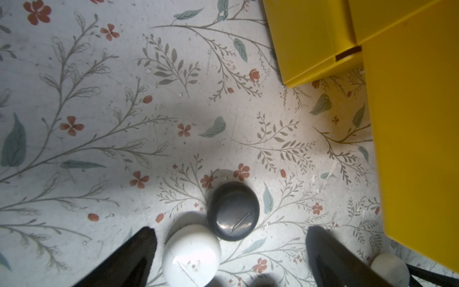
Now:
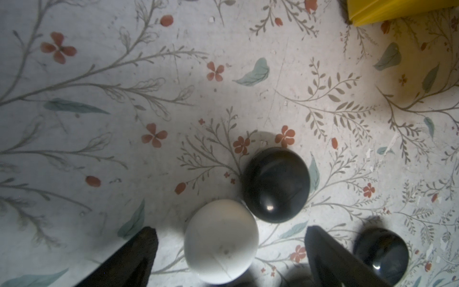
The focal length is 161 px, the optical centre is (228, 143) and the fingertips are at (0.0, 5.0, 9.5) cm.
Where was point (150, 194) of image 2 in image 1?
[136, 224]
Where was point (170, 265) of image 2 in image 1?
[152, 280]
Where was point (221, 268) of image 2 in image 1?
[191, 280]
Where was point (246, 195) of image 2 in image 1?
[210, 220]
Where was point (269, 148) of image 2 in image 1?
[228, 182]
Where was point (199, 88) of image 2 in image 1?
[172, 142]
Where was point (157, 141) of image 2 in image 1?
[141, 184]
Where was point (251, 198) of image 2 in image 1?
[212, 223]
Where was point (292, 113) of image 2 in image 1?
[245, 154]
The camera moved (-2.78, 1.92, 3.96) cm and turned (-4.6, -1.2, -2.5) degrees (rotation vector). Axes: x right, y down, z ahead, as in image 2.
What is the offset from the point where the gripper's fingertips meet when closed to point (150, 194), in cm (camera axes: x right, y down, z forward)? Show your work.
Match in image 1: (136, 224)
Lens distortion: small, but non-square pixels can throw off triangulation
Estimated depth ≈ 10.2 cm
Right of the camera = (x − centre x) × depth / focal length = (150 − 228) × 10.2 / 161 = -4.9 cm
Down from the camera = (y − centre y) × depth / focal length = (194 − 143) × 10.2 / 161 = 3.2 cm
From the fingertips = (right, down, depth) − fingertips = (-4.9, 3.2, 10.2) − (0.0, 5.0, 9.5) = (-4.9, -1.8, 0.7) cm
Between the fingers? no
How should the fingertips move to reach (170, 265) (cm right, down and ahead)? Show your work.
Match in image 1: (152, 280)
Lens distortion: small
With the camera's turn undone = (152, 280) rotated by (4.6, 1.2, 2.5) degrees = (155, 255)
Shift in x = 155 − 170 = -15 px
Pixels from centre = 155 − 228 = -73 px
Depth = (focal length × move right − pixels from centre × move ahead) / shift = (161 × (-2.78) − (-73) × 3.96) / (-15) = (-447.58 − (-289.08)) / (-15) = -158.5 / (-15) = 10.6 cm
Right of the camera ≈ -3.9 cm
Down from the camera ≈ 7.5 cm
From the fingertips = (right, down, depth) − fingertips = (-3.9, 7.5, 10.6) − (0.0, 5.0, 9.5) = (-3.9, 2.5, 1.1) cm
Between the fingers? no
